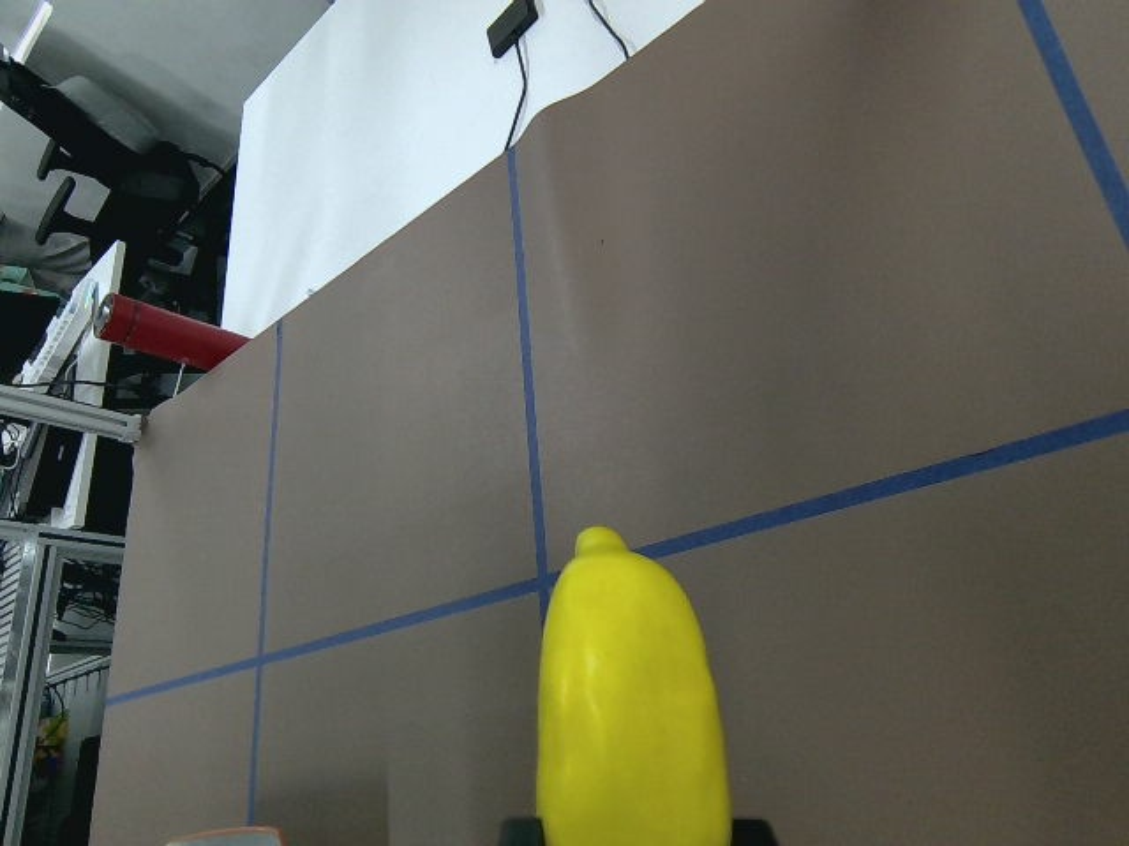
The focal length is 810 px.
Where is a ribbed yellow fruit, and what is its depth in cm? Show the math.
Position in the image: (628, 721)
Opposite edges: (540, 686), (713, 686)
Size in the image = 713 - 540 = 173 px
Physical size: about 3.7 cm
Depth = focal length * physical size / size in the image = 810 * 3.7 / 173 = 17.3 cm
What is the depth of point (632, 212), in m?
0.616
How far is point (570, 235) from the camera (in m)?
0.658
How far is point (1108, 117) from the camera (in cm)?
40.4
